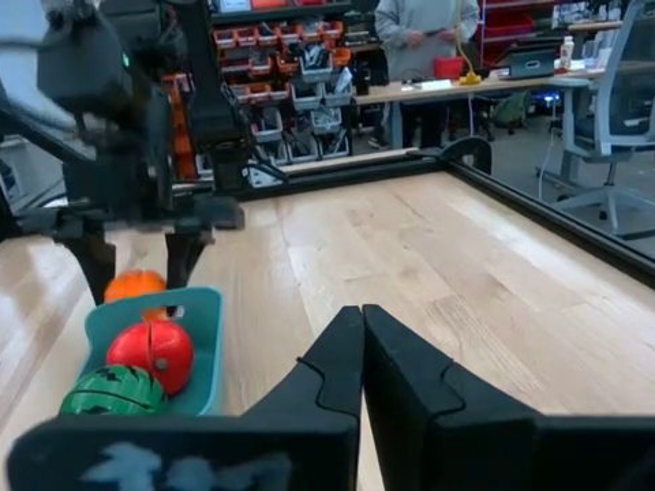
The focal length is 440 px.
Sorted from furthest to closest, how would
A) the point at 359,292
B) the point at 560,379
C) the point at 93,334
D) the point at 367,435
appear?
1. the point at 359,292
2. the point at 93,334
3. the point at 560,379
4. the point at 367,435

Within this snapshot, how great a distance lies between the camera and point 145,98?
0.347 meters

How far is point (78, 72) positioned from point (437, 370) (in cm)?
32.5

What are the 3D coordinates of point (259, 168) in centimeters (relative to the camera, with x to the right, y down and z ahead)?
(-11.6, -13.2, 75.4)

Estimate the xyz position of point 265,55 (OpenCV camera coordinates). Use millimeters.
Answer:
(-293, -894, 2059)

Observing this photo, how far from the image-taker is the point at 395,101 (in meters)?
2.234

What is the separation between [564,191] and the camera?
2.600m

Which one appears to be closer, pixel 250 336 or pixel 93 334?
pixel 93 334

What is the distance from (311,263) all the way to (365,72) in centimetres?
202.2

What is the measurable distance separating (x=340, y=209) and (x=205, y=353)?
34.7 cm

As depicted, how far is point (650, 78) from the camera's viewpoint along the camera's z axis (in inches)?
77.21

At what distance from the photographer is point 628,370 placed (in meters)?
0.305

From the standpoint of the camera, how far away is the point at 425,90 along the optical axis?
2.251 m

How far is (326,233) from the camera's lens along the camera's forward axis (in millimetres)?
568

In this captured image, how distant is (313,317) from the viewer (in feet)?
1.313

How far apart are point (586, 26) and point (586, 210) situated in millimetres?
1671

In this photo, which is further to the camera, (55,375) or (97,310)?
(55,375)

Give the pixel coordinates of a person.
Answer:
(425, 27)
